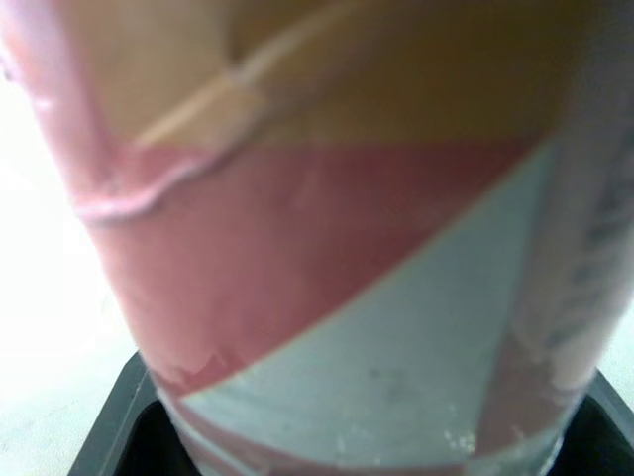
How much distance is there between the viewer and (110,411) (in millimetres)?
63

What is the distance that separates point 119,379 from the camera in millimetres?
67

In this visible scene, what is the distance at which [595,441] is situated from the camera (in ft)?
0.208

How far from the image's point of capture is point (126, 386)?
2.60 inches

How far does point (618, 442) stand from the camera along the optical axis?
59 mm

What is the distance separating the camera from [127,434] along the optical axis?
0.060 metres

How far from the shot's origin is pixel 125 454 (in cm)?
5.9

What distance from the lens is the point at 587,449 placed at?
6.5cm
